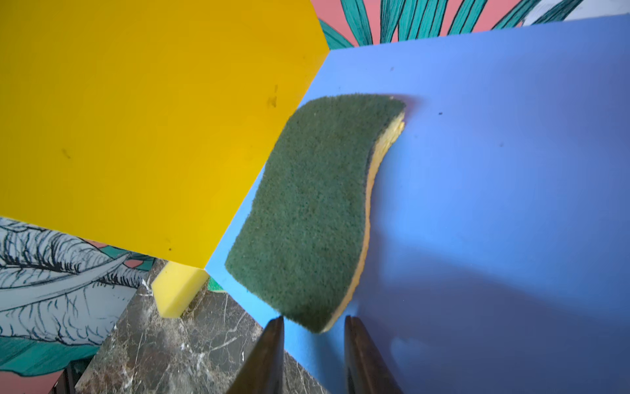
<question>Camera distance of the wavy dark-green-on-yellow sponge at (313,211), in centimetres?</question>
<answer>Approx. 10.6 centimetres.</answer>
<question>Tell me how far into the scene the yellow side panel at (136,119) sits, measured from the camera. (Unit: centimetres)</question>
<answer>Approx. 10.7 centimetres.</answer>
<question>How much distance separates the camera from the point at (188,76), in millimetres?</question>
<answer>Approx. 119 millimetres.</answer>
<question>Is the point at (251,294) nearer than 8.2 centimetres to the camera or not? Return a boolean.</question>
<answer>False</answer>
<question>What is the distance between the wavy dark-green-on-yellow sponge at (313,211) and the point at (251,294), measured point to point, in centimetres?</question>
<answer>Approx. 6.5 centimetres.</answer>
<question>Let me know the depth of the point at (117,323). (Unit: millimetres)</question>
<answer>Approx. 413 millimetres.</answer>
